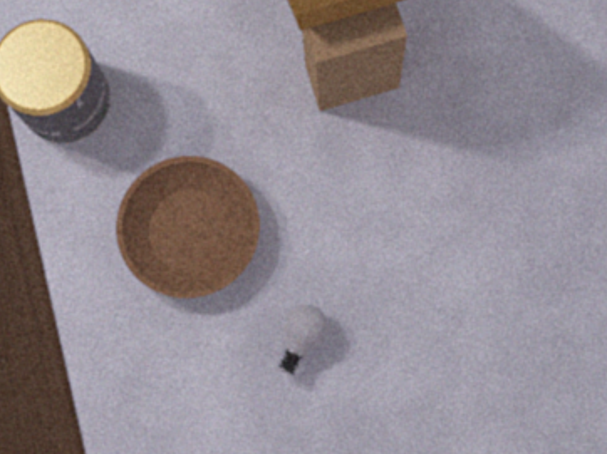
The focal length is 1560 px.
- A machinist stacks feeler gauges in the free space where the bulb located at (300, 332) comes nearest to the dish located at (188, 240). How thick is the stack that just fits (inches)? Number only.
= 2
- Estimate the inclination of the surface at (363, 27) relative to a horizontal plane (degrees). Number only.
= 0
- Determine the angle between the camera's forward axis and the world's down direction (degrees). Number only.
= 9
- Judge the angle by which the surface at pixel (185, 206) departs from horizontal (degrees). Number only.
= 0
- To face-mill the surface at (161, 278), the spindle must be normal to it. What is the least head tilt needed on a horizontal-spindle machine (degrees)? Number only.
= 39
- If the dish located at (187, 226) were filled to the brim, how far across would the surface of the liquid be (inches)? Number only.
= 4
